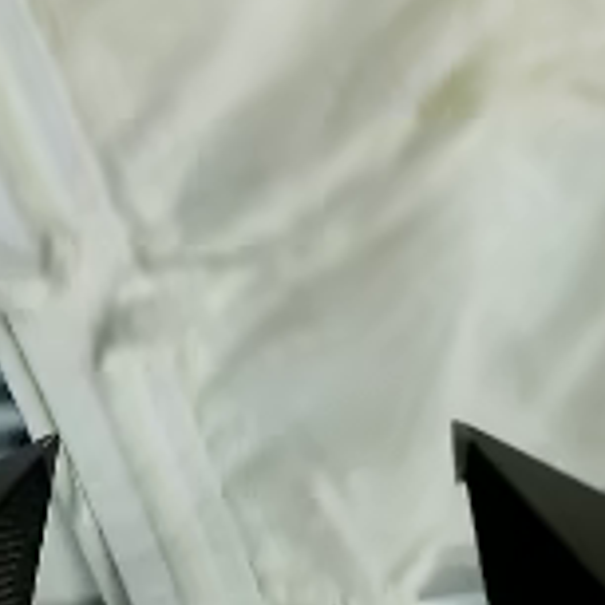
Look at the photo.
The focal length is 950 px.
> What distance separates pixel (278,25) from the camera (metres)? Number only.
0.326
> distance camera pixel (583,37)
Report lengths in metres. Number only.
0.375
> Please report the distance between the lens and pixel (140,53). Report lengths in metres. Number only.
0.314
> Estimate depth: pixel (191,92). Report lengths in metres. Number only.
0.321
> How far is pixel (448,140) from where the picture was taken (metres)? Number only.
0.367
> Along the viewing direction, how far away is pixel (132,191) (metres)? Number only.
0.326
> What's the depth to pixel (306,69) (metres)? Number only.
0.336
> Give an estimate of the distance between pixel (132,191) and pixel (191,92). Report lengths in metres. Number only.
0.039
